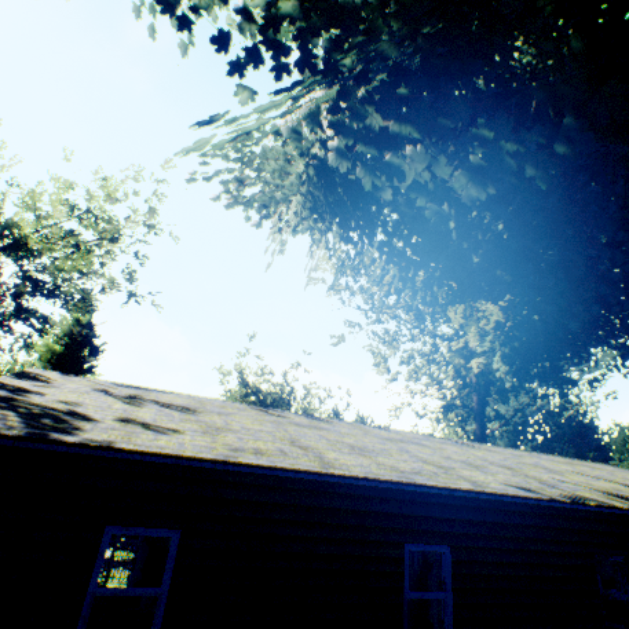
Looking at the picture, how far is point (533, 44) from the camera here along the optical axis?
391 inches

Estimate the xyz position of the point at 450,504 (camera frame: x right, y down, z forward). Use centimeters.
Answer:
(278, 381, 882)

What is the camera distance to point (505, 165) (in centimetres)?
646

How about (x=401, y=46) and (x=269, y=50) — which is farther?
(x=269, y=50)

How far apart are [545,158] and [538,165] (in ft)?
0.44

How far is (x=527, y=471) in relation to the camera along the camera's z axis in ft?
36.6

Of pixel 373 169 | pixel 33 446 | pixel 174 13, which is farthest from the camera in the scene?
pixel 373 169

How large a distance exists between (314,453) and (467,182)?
17.6 ft

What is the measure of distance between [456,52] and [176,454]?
271 inches

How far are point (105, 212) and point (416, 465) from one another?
67.8 ft

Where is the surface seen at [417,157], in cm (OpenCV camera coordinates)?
(178, -268, 728)

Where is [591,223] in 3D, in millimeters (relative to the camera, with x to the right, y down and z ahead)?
(5708, -1865, 8526)

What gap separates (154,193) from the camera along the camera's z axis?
26224 millimetres

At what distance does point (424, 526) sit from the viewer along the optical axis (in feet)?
27.7

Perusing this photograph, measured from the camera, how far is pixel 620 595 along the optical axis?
9.53 metres

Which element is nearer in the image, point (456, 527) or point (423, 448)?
point (456, 527)

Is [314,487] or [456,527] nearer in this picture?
[314,487]

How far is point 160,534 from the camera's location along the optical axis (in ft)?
22.7

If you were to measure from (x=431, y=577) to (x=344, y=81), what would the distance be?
11.8 metres

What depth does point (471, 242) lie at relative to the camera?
31.6 feet

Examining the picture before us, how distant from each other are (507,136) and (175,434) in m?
6.91

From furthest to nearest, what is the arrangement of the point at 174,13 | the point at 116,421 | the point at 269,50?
the point at 116,421, the point at 174,13, the point at 269,50

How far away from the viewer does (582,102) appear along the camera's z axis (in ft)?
17.9
